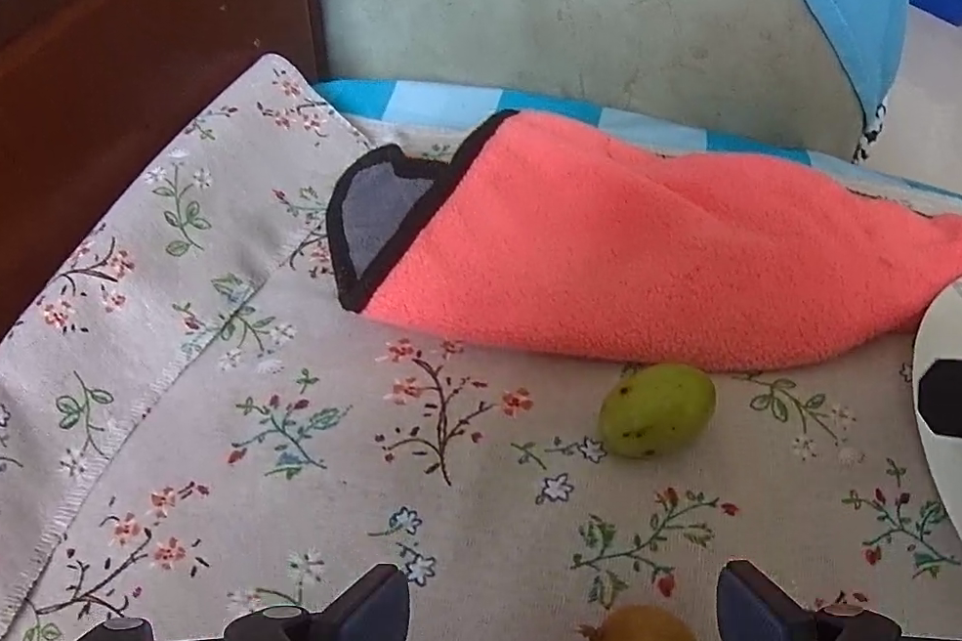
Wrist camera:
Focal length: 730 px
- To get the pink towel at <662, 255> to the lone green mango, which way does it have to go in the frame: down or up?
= down
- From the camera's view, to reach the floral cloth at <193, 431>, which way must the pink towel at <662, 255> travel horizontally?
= left
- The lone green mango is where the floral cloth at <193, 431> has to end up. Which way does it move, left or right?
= right
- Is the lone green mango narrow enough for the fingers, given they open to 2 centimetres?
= Nope.
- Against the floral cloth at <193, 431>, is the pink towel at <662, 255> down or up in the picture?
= up
